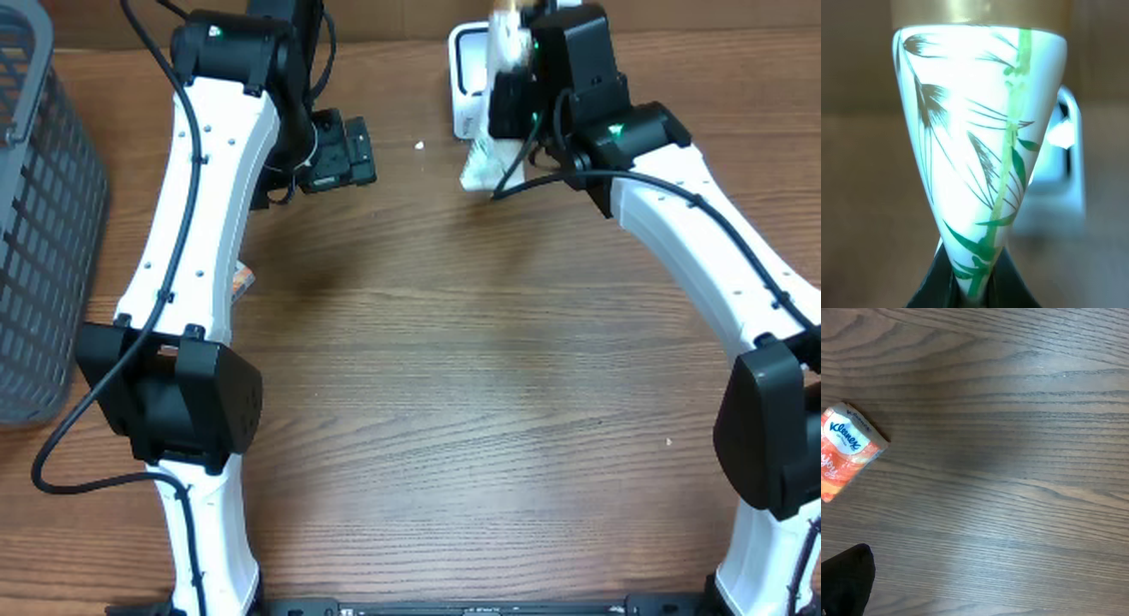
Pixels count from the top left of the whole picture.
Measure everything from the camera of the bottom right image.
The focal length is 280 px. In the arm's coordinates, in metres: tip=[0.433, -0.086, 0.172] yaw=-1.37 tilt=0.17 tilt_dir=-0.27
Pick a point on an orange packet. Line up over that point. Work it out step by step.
Orange packet: pixel (829, 451)
Where the gripper would land: (1000, 442)
Offset right in the image ≈ -0.144 m
Offset up in the image ≈ 0.000 m
Image right, in the arm's axes = (cos(yaw), sin(yaw)) = (cos(-1.37), sin(-1.37)) = (0.199, -0.980)
Image up, in the arm's axes = (-sin(yaw), cos(yaw)) = (0.980, 0.199)
Move = offset right × image right + offset up × image up = -0.144 × (0.199, -0.980) + 0.000 × (0.980, 0.199) = (-0.029, 0.141) m
New position = tip + move = (0.433, -0.086) + (-0.029, 0.141) = (0.404, 0.055) m
Distance to move = √((-0.029)² + 0.141²) = 0.144 m
Already lined up (within 0.02 m)? 0.144 ≥ 0.02, so no
